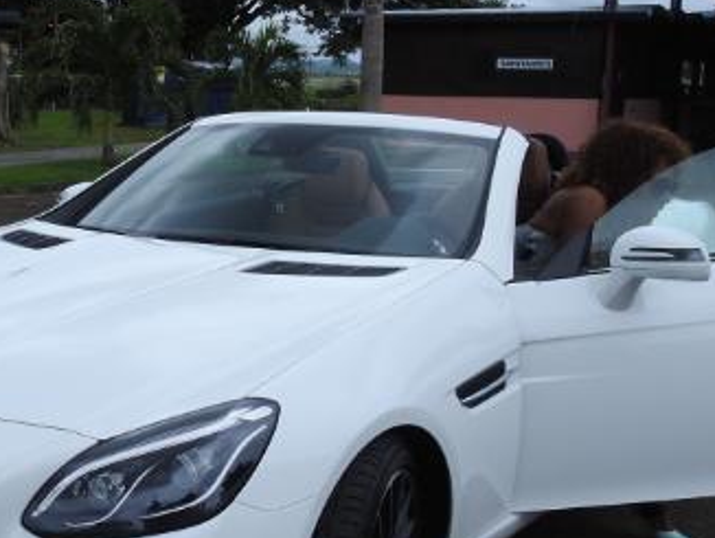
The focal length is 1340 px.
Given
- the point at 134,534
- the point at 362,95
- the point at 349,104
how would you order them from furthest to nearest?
the point at 349,104
the point at 362,95
the point at 134,534

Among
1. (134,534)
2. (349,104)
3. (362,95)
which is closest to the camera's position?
(134,534)

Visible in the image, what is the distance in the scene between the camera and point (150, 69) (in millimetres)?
21686

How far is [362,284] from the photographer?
11.0 feet

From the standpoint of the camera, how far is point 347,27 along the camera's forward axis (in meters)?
37.8

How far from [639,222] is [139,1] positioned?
61.2ft

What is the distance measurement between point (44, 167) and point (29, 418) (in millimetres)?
18069

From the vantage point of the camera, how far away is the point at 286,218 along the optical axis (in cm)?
404

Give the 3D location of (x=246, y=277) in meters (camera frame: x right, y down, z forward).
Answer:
(-0.29, 0.02, 3.45)

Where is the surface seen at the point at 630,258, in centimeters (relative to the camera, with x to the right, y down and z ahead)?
(68, -3, 354)

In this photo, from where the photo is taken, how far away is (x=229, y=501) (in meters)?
2.52

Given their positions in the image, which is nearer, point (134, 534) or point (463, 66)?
point (134, 534)

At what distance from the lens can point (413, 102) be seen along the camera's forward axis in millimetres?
28594

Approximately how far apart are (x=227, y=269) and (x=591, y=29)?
80.3ft

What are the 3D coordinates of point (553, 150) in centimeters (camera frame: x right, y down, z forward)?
(74, -45, 528)

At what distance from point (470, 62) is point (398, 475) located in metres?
25.8

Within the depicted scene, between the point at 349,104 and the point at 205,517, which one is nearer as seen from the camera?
the point at 205,517

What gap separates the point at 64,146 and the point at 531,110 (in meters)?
9.46

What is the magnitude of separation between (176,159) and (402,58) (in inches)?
984

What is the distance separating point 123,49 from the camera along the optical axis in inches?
835

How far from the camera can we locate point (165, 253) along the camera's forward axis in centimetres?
374

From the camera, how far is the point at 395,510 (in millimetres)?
3055
